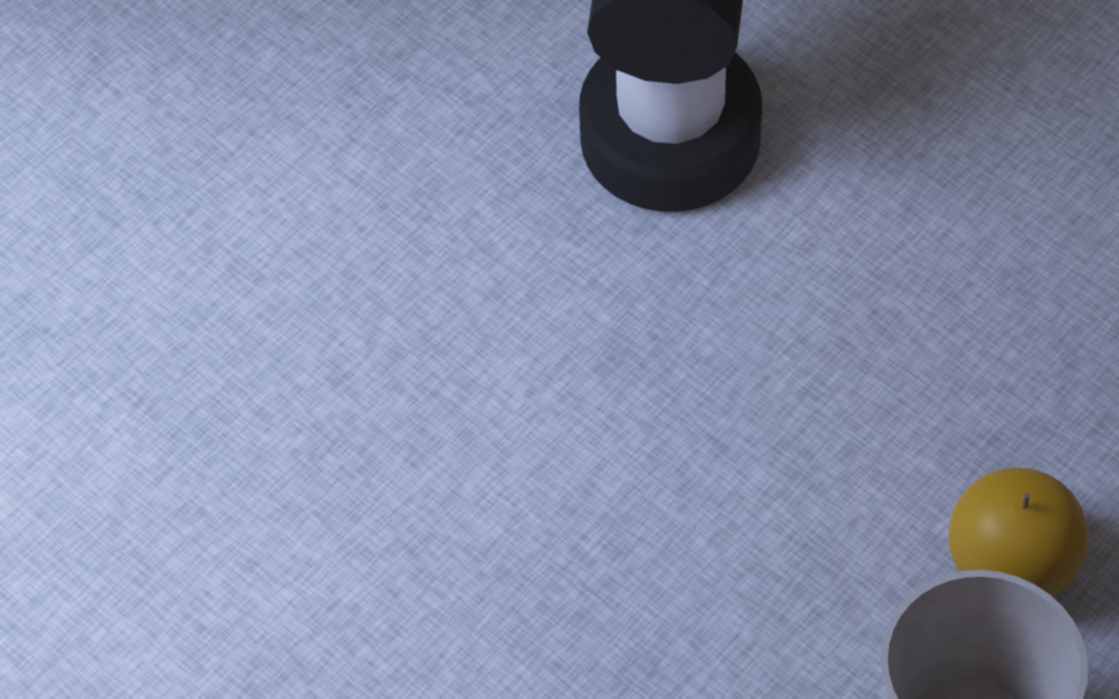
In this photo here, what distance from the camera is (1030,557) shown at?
4.187 ft

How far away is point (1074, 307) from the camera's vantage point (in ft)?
4.577

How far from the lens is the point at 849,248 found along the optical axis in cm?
141.6

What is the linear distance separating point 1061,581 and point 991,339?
14.6 centimetres

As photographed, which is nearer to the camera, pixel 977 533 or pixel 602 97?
pixel 977 533

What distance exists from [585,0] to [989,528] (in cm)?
37.1

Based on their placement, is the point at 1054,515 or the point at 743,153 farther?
the point at 743,153

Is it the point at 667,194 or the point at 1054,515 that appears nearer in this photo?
the point at 1054,515

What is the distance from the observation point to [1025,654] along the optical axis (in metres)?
1.267

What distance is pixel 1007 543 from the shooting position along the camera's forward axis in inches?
50.27

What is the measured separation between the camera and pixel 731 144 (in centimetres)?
140.5

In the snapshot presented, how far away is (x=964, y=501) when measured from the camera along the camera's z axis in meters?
1.297

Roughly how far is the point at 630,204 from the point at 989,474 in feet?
0.760

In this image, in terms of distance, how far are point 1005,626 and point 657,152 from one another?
29.0 centimetres

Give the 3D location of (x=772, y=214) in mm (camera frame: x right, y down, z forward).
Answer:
(101, -64, 1427)

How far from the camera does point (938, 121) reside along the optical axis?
1.451m

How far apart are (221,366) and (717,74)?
266mm

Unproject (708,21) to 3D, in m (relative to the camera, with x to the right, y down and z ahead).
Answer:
(0.065, -0.143, 1.304)

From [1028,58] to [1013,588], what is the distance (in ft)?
1.094

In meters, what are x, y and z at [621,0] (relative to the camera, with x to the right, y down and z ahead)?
(0.027, -0.151, 1.299)

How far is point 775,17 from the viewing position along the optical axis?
1486mm
